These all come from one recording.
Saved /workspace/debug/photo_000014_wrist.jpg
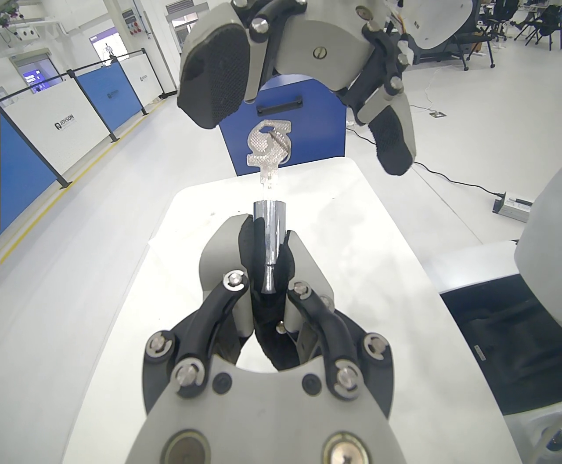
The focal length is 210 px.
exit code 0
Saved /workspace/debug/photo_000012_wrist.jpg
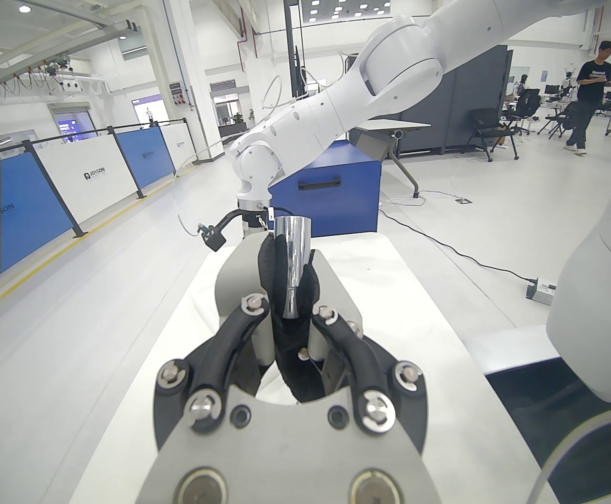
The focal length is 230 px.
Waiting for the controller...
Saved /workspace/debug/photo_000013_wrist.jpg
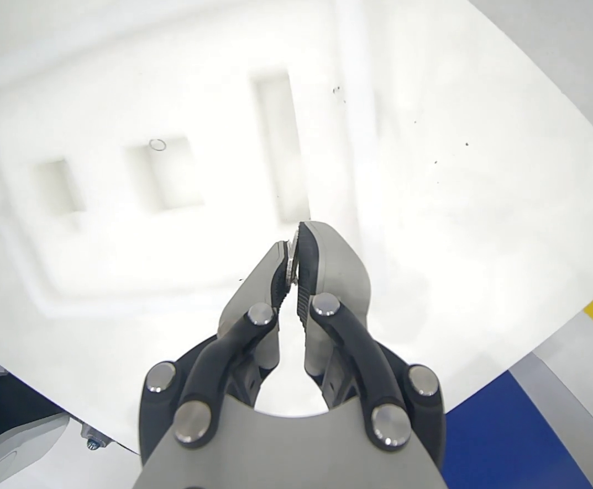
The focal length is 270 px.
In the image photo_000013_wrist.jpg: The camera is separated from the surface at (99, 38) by 16 centimetres.
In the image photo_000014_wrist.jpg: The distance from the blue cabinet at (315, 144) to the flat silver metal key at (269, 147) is 65 centimetres.
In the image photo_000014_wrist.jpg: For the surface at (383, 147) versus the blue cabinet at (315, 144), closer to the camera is the surface at (383, 147).
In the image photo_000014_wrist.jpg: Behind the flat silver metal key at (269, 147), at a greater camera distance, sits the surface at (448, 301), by 45 centimetres.
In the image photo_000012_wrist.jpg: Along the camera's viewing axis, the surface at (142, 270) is 193 centimetres out.
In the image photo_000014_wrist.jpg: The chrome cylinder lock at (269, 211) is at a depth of 11 centimetres.
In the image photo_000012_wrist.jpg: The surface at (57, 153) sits 256 centimetres from the camera.
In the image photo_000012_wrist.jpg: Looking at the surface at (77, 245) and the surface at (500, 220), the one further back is the surface at (77, 245).
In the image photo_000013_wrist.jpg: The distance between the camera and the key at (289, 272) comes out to 12 centimetres.
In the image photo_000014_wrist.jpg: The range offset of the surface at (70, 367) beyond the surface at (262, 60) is 88 centimetres.
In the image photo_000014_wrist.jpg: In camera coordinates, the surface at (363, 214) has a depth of 48 centimetres.
